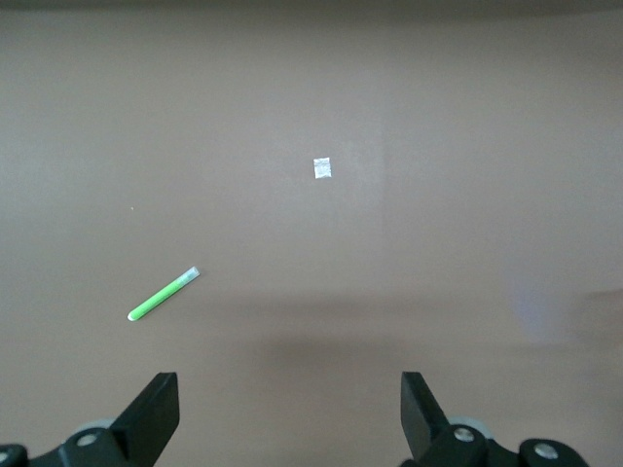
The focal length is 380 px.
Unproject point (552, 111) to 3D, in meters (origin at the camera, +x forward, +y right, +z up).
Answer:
(0.549, 0.349, 0.186)

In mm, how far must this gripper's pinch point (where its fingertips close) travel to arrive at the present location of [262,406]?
479

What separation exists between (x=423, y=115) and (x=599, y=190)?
0.280 m

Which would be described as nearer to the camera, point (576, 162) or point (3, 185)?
point (576, 162)

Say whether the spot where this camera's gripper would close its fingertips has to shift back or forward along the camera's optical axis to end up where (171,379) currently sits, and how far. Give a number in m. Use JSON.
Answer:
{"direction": "back", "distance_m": 0.020}

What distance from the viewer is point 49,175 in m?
0.593

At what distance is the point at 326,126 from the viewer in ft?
1.861

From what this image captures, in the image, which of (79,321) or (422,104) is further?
(79,321)

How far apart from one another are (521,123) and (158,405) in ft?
1.965

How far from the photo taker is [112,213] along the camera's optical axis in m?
0.590

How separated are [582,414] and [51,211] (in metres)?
0.882

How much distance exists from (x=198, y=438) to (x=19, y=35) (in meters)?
0.693

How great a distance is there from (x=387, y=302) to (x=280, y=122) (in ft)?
1.043

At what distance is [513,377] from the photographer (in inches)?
22.43

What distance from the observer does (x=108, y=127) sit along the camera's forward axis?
0.584 m

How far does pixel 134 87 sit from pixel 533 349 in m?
0.731

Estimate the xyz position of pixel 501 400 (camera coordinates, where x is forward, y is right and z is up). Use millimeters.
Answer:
(572, 286, -249)

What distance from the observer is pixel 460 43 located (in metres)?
0.551

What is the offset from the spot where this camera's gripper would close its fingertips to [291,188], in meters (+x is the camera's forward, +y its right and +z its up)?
(0.410, -0.025, 0.137)

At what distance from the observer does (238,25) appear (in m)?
0.567

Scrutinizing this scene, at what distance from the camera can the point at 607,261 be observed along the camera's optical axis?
1.819 feet

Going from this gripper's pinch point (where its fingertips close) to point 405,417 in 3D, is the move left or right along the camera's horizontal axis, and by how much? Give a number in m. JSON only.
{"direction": "right", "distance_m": 0.045}

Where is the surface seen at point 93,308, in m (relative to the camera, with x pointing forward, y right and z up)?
(0.599, -0.353, -0.114)

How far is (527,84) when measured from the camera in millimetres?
549
